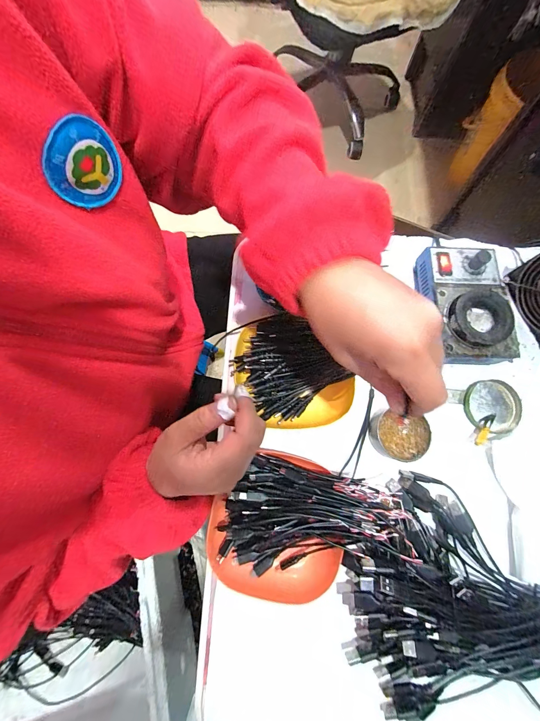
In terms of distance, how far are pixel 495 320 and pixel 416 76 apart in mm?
1370

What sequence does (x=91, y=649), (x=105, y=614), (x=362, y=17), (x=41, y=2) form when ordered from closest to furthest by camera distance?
(x=41, y=2), (x=105, y=614), (x=91, y=649), (x=362, y=17)

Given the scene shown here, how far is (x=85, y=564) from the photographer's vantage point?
27.7 centimetres

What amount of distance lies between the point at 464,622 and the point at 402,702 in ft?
0.325

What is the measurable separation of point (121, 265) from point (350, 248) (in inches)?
6.65

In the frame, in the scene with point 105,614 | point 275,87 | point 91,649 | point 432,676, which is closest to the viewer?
point 275,87

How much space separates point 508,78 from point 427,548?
129.3 centimetres

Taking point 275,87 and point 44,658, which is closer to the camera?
point 275,87

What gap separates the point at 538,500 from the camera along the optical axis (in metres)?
0.354

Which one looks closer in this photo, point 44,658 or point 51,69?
point 51,69

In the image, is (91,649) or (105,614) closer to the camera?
(105,614)

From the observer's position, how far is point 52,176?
0.181m

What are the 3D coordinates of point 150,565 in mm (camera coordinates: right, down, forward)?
(-192, 331, 480)

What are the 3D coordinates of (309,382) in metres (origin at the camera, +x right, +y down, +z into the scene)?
(0.047, 0.026, 0.354)

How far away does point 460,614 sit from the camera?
0.290 metres

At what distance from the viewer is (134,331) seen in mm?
259

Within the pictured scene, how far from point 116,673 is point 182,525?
58.1 cm

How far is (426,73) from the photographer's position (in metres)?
1.139

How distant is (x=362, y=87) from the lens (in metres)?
1.159

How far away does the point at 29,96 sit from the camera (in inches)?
6.16

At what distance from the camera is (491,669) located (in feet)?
0.973

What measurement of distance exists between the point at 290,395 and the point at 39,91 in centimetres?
30.8

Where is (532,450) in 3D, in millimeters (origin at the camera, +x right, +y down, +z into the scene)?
(332, 113, 375)
